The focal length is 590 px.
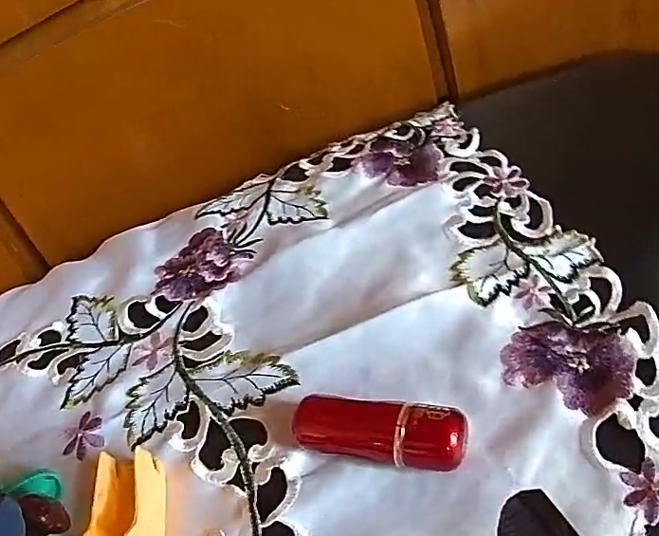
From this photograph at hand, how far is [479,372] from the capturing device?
0.834 feet

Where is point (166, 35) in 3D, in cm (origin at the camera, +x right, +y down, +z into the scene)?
(-11.4, -17.1, 38.9)

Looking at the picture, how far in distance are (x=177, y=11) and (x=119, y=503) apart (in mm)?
327

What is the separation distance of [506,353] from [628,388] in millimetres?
59

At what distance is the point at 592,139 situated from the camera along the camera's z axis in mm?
358

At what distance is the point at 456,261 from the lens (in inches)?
12.15

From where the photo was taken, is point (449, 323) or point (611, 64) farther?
point (611, 64)

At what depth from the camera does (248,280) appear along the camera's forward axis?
1.103 ft

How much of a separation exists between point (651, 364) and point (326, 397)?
14.7cm

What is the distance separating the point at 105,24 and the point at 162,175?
13.2 cm

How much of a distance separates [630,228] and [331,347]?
0.587 ft

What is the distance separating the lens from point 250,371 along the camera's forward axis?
28.6 centimetres

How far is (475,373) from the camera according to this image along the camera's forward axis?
254mm

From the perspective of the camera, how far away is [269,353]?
29.3cm

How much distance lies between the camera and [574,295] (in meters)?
0.271

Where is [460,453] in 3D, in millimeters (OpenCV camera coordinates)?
(52, 70, 214)

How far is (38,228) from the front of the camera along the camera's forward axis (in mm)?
437

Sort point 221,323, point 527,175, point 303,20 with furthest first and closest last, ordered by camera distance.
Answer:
point 303,20, point 527,175, point 221,323

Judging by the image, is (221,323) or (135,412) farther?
(221,323)

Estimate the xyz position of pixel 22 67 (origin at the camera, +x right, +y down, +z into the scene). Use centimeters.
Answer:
(-21.6, -15.1, 36.3)

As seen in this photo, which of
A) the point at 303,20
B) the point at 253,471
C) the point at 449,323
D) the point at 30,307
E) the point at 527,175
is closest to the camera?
the point at 253,471

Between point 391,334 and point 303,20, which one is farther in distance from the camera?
point 303,20

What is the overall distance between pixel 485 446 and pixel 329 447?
2.56 inches
